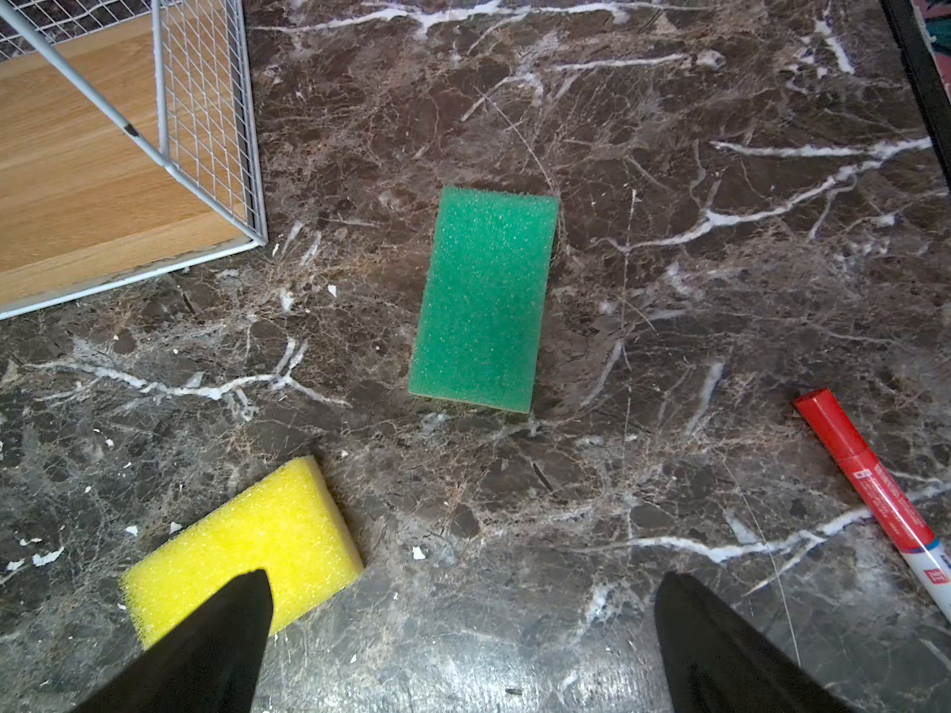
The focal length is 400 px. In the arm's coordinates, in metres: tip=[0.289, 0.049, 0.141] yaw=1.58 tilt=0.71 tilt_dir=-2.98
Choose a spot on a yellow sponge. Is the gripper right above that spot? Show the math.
Yellow sponge: at (280, 530)
Spot straight below the gripper: (487, 523)
Offset right in the picture ≈ -0.107 m
Offset up in the picture ≈ -0.001 m
Picture right, in the arm's axes = (cos(yaw), sin(yaw)) = (cos(1.58), sin(1.58)) = (-0.009, 1.000)
Picture up, in the arm's axes = (-sin(yaw), cos(yaw)) = (-1.000, -0.009)
Move = offset right · picture right + offset up · picture up = -0.107 · (-0.009, 1.000) + (-0.001) · (-1.000, -0.009) = (0.002, -0.107) m
Goal = tip + move = (0.289, 0.049) + (0.002, -0.107) = (0.291, -0.058) m
Length of the move = √(0.002² + (-0.107)²) = 0.107 m
Lined up (within 0.02 m)? 0.107 ≥ 0.02, so no
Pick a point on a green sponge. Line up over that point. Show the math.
Green sponge: at (482, 305)
Spot straight below the gripper: (487, 523)
Offset right in the picture ≈ 0.002 m
Offset up in the picture ≈ 0.109 m
Picture right, in the arm's axes = (cos(yaw), sin(yaw)) = (cos(1.58), sin(1.58)) = (-0.009, 1.000)
Picture up, in the arm's axes = (-sin(yaw), cos(yaw)) = (-1.000, -0.009)
Move = offset right · picture right + offset up · picture up = 0.002 · (-0.009, 1.000) + 0.109 · (-1.000, -0.009) = (-0.109, 0.001) m
Goal = tip + move = (0.289, 0.049) + (-0.109, 0.001) = (0.180, 0.050) m
Length of the move = √((-0.109)² + 0.001²) = 0.109 m
Lined up before the move (within 0.02 m)? 0.109 ≥ 0.02, so no
